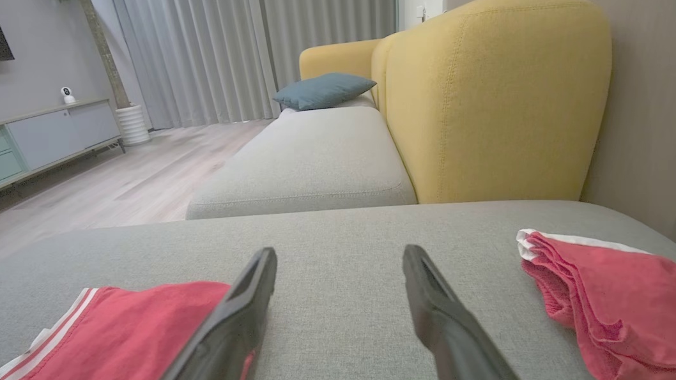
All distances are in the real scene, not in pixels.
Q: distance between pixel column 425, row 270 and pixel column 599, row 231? around 0.46 metres
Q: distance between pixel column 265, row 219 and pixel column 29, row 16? around 3.34 metres
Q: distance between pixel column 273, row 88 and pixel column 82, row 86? around 1.82 metres
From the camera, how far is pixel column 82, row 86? around 2.92 metres
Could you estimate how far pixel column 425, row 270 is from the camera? around 0.09 metres
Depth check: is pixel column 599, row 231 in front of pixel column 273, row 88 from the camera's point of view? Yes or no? yes
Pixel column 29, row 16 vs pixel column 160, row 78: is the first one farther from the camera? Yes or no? no
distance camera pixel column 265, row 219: around 0.53 metres
